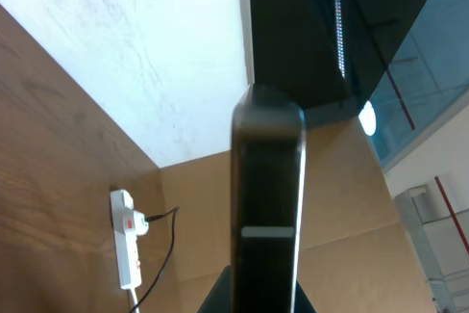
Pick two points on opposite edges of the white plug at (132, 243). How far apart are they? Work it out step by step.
Physical span ≈ 20.3 cm
Edges: (126, 191), (137, 285)
Apparent span = √((137 - 126)² + (285 - 191)²) = 95 px
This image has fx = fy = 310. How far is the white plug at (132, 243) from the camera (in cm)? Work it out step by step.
Depth = focal length · physical span / apparent span = 310 · 20.3 / 95 = 66.2 cm
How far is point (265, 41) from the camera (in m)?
0.72
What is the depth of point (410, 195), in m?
3.36
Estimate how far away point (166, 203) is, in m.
1.12
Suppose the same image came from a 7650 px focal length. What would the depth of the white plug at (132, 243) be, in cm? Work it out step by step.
Depth = focal length · physical span / apparent span = 7650 · 20.3 / 95 = 1634.7 cm
